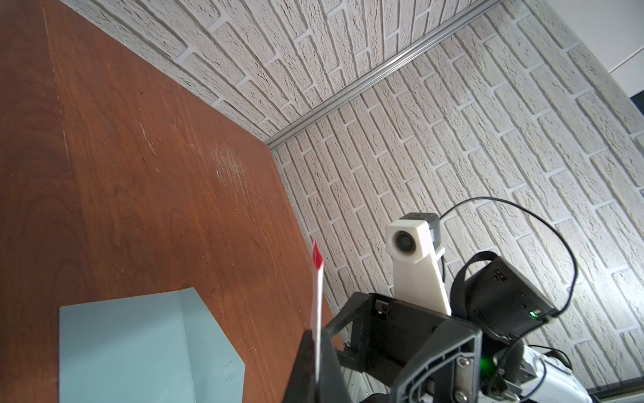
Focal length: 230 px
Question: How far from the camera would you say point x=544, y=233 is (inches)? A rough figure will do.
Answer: Approx. 24 in.

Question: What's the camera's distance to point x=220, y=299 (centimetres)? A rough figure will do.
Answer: Approx. 35 cm.

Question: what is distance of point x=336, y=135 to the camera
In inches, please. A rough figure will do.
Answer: Approx. 32 in.

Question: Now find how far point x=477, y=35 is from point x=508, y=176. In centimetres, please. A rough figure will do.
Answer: Approx. 42 cm.

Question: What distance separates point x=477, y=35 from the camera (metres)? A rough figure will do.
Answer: Approx. 0.70 m.

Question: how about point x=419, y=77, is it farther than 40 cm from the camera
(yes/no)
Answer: Yes.

